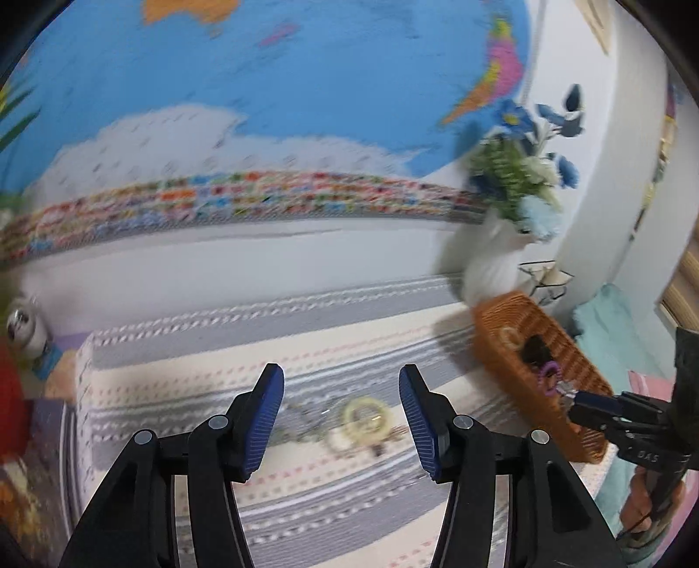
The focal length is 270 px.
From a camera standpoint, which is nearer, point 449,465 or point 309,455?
point 449,465

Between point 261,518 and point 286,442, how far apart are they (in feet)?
0.269

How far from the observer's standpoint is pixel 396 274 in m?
0.439

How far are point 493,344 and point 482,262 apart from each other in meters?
0.166

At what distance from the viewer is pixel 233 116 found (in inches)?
7.66

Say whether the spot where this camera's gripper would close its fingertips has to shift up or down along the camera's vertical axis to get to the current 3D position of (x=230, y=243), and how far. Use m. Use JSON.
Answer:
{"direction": "up", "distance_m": 0.097}

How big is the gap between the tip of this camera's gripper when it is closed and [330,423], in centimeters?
15.5

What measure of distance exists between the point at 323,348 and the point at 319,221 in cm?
15.3

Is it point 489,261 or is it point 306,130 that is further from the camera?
point 489,261

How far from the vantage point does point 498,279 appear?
0.386 meters

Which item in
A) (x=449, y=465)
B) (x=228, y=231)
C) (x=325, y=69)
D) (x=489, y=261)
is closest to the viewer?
(x=449, y=465)

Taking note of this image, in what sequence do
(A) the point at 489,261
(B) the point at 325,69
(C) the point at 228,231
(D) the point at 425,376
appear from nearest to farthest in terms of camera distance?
1. (B) the point at 325,69
2. (C) the point at 228,231
3. (D) the point at 425,376
4. (A) the point at 489,261

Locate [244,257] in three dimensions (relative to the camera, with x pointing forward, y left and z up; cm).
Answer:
(30.3, 11.8, 4.8)

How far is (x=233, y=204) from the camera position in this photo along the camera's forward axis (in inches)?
10.06

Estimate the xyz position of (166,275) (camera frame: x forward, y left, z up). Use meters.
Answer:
(0.268, 0.209, 0.026)

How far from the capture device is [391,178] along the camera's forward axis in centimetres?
31.3

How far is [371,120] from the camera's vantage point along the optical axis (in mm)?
251

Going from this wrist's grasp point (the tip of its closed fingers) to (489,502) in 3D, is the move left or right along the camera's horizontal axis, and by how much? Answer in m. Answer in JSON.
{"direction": "right", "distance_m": 0.034}

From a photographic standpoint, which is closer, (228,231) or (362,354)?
(228,231)

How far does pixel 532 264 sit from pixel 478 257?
34.6cm

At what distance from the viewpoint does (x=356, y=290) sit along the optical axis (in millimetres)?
398

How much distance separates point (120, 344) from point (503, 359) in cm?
46.7

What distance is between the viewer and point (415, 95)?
243mm

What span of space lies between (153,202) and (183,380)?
0.622ft

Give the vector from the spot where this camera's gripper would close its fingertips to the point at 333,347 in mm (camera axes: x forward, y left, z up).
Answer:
(194, 12, -25)

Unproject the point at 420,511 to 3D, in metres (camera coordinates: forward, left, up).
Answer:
(0.190, -0.073, -0.204)

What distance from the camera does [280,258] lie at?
327 mm
